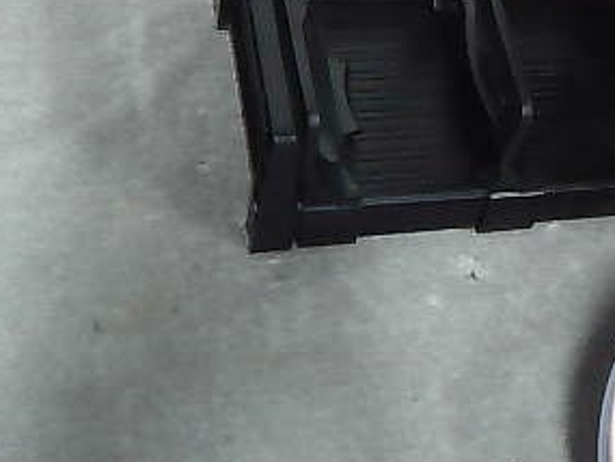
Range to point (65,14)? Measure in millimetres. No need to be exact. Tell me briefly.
The camera sees point (65,14) at a depth of 415 mm.

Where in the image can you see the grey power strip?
I don't see any grey power strip in this image.

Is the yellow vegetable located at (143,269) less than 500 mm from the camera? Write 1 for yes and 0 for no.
I don't see the yellow vegetable anywhere in the frame.

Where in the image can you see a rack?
(402,72)

